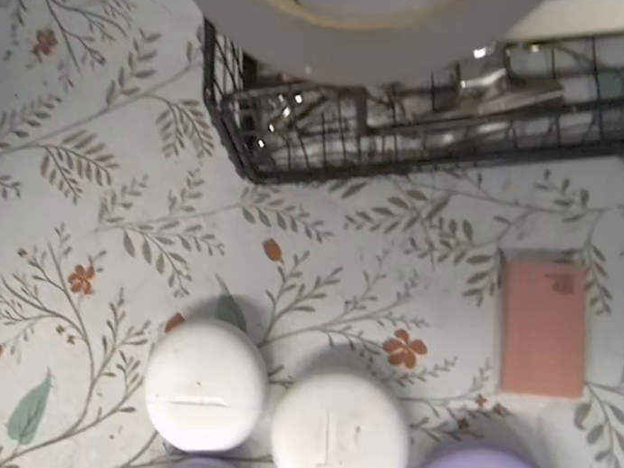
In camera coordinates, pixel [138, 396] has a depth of 24 centimeters.
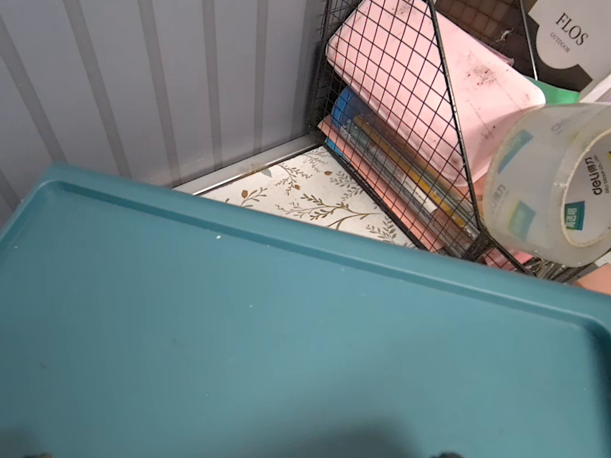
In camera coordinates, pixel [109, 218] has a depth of 13 centimeters.
